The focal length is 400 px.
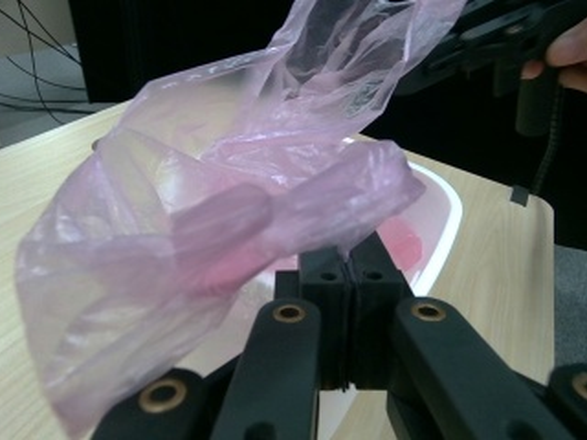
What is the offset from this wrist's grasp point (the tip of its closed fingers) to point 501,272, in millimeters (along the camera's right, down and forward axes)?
(201, 46, 289)

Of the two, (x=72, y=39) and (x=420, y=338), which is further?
(x=72, y=39)

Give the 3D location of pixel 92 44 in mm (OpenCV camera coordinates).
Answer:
(-754, -659, 1501)

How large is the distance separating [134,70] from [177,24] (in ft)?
0.85

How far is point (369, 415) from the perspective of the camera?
0.27 m

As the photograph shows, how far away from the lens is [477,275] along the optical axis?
1.294 ft

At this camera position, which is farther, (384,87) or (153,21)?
(153,21)

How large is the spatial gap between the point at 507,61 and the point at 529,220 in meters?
0.30

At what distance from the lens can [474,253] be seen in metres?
0.42

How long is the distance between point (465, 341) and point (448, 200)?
152mm

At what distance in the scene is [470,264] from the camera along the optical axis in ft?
1.33

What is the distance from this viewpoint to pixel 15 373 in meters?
0.27

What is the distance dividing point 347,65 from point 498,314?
292mm

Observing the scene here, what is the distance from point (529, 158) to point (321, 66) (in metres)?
1.06

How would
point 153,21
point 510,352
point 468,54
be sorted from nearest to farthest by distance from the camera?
point 468,54
point 510,352
point 153,21

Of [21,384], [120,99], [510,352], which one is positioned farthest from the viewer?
[120,99]

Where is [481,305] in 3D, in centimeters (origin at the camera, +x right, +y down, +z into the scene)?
(17.4, 7.9, 36.3)

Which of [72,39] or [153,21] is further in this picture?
[72,39]

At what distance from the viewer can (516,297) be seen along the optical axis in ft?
1.24

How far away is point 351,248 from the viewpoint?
0.315ft

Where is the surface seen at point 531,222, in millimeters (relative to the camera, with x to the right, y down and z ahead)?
(290, 3, 478)

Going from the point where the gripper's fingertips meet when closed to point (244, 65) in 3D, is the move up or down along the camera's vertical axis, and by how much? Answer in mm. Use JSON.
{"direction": "up", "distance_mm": 72}

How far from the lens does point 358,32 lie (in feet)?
0.56

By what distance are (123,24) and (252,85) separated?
4.905ft

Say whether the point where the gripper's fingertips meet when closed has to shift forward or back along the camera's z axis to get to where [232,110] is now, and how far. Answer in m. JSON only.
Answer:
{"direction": "forward", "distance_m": 0.053}

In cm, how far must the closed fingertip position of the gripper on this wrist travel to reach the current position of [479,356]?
5.8

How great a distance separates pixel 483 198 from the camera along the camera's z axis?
50.8 cm
